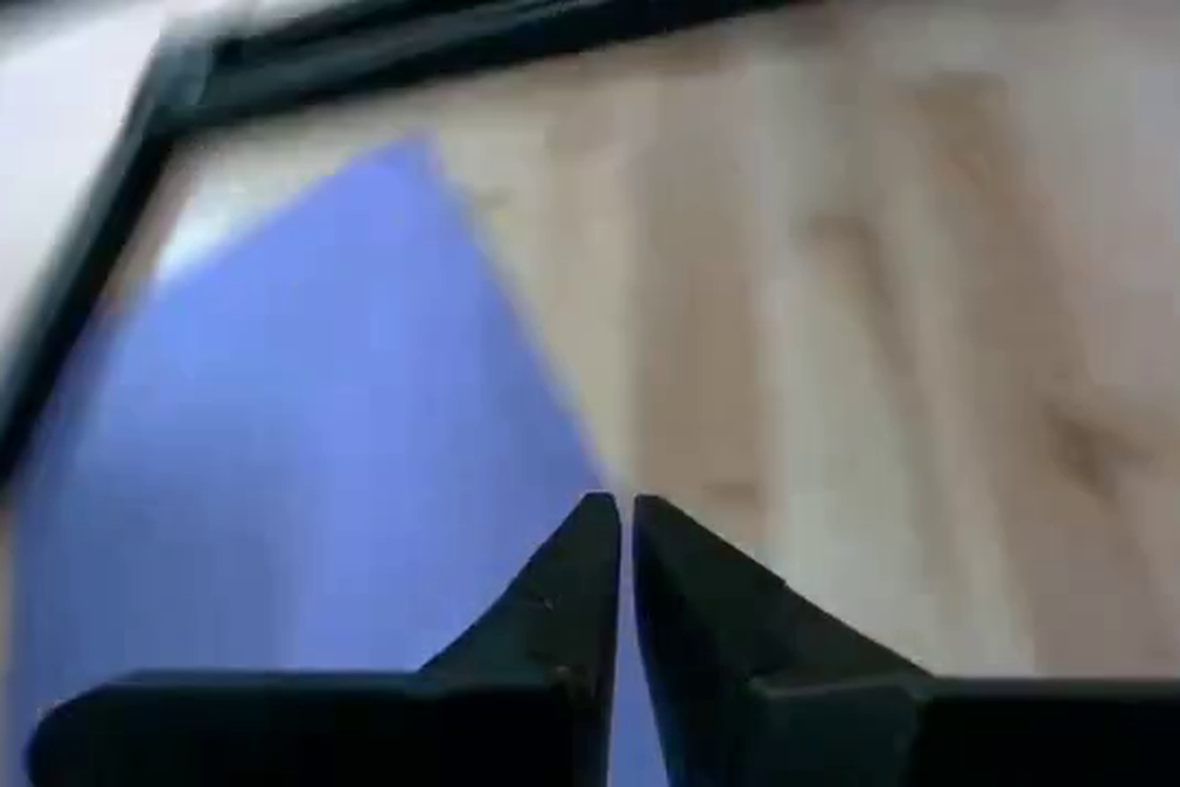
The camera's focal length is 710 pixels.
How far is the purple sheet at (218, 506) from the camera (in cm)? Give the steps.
Physical span: about 20.9 cm
Opposite edges: (15, 619), (526, 337)
Apparent span = sqrt((526 - 15)^2 + (619 - 337)^2) = 584 px
Distance = focal length * physical span / apparent span = 710 * 20.9 / 584 = 25.4 cm
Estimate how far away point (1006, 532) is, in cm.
18.7
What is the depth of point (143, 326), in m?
0.314
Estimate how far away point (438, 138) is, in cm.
32.8
